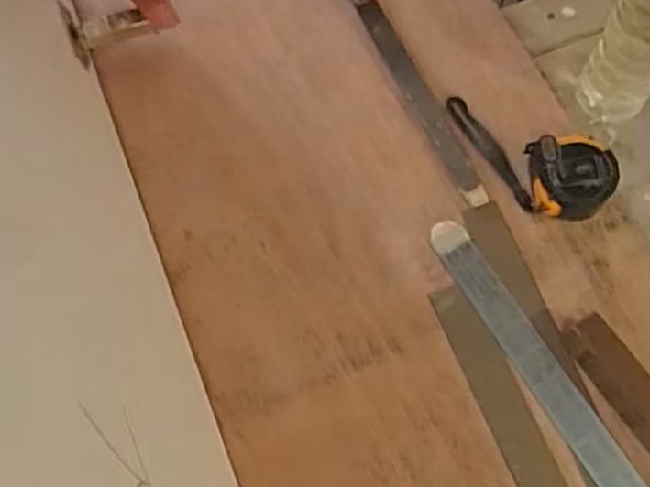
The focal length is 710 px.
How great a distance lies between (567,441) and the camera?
0.48 meters

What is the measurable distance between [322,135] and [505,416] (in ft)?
0.83

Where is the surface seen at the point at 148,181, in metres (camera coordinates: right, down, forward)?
(-0.136, -0.048, 0.558)

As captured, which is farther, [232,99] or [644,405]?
[232,99]

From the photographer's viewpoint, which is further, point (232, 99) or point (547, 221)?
point (232, 99)

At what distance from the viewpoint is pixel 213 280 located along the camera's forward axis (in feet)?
1.75

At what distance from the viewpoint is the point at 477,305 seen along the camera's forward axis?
1.670ft

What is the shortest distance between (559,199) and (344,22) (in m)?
0.23

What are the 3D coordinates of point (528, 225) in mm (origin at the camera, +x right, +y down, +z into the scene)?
(154, -14, 529)

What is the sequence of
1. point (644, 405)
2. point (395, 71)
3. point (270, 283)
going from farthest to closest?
point (395, 71)
point (270, 283)
point (644, 405)

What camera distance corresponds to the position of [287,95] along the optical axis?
1.910 feet

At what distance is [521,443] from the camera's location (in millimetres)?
478

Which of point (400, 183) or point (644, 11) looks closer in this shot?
point (644, 11)

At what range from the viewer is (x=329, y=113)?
22.45 inches

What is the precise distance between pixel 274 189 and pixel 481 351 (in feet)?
0.65

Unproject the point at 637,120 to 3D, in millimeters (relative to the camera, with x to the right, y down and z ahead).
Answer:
(251, -99, 560)

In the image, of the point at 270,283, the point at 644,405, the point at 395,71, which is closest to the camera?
the point at 644,405

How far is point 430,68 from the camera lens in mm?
587

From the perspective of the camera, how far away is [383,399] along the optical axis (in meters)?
0.49

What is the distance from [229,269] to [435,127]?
0.641ft

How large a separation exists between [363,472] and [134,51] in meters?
0.39

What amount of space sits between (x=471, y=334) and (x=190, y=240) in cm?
21.9

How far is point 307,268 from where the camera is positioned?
530 millimetres
